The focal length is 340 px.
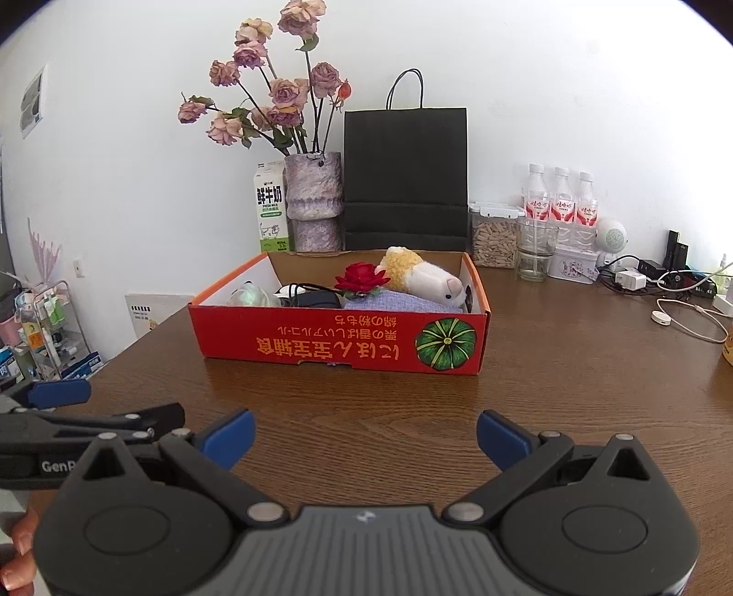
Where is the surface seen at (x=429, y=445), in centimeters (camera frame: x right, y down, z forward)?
(5.0, 9.2, 26.0)

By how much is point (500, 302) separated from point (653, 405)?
29.4cm

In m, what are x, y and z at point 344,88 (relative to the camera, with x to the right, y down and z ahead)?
(-0.040, -0.420, 0.482)

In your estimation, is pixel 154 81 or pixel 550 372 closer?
pixel 550 372

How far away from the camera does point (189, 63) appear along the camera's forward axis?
0.669m

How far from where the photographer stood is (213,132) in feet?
1.780

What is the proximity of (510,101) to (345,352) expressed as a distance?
67.2 cm

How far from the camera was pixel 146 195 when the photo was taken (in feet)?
2.968

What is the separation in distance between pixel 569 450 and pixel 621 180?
84.1 centimetres

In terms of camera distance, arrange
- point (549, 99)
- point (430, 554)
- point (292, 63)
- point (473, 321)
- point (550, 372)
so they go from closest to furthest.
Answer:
point (430, 554) → point (473, 321) → point (550, 372) → point (549, 99) → point (292, 63)

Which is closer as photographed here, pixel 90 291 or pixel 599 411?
pixel 599 411

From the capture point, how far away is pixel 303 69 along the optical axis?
0.643 m

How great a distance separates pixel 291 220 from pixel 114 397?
582 millimetres

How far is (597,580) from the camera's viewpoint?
0.104 ft

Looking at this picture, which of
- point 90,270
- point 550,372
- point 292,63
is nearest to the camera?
point 550,372

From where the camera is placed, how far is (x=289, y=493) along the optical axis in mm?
221

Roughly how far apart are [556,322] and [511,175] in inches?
15.94

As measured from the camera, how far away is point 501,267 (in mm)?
662

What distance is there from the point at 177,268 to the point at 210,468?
1141 mm

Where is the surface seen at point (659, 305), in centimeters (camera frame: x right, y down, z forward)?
(57.6, -5.1, 48.5)

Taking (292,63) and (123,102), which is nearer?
(292,63)

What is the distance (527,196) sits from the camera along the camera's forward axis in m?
0.635

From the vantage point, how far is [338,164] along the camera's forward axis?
2.233 feet
